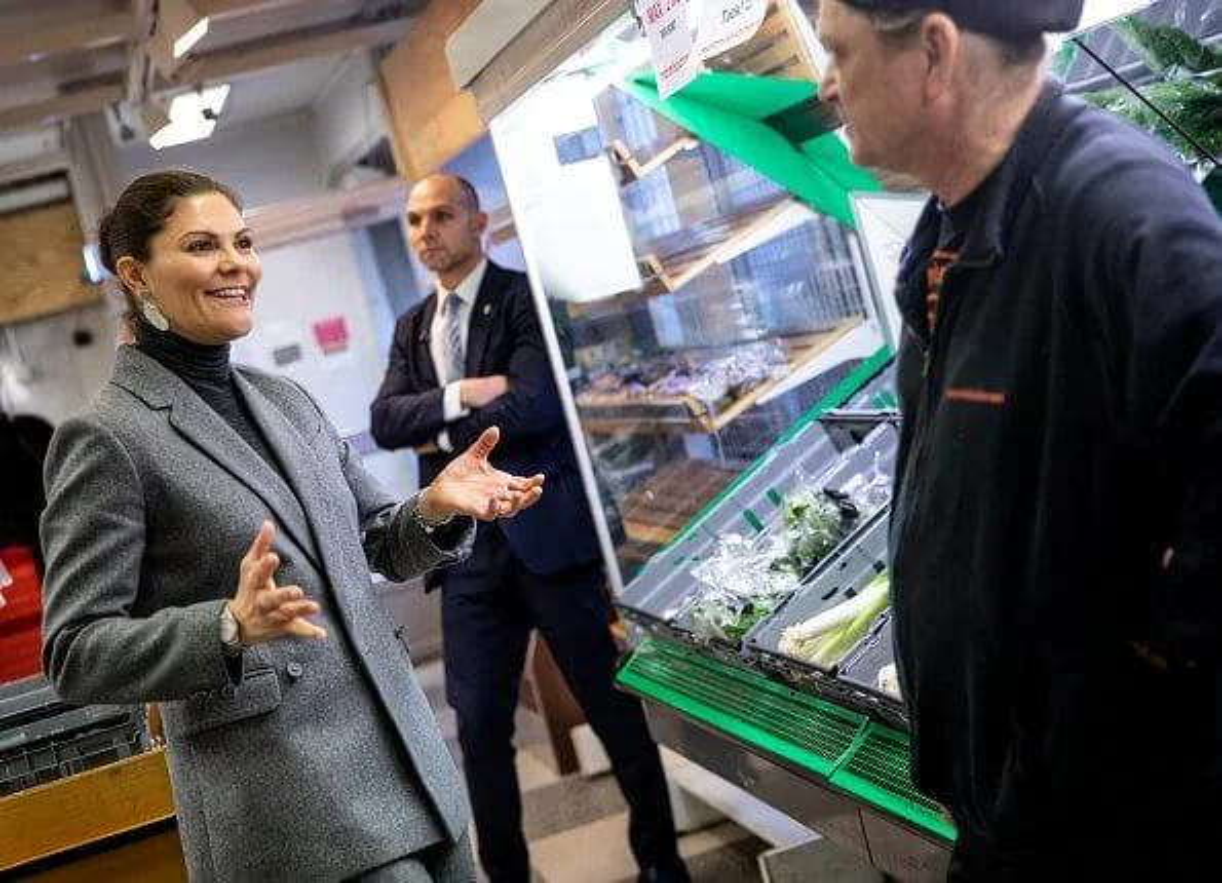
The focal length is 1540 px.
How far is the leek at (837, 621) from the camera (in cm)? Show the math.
Edge pixels: (779, 651), (889, 586)
Real size ≈ 24.4 cm
Size in pixels = √((889 − 779)² + (651 − 586)²) = 128 px
Distance = focal length × real size / size in pixels = 1540 × 24.4 / 128 = 293.6 cm
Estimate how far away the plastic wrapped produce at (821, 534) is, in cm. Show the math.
Edge pixels: (804, 488), (804, 577)
Real size ≈ 19.2 cm
Size in pixels = 577 − 488 = 89 px
Distance = focal length × real size / size in pixels = 1540 × 19.2 / 89 = 332.2 cm
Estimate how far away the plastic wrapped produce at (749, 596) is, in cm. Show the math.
Edge pixels: (689, 630), (784, 540)
Real size ≈ 28.7 cm
Size in pixels = √((784 − 689)² + (630 − 540)²) = 131 px
Distance = focal length × real size / size in pixels = 1540 × 28.7 / 131 = 337.4 cm
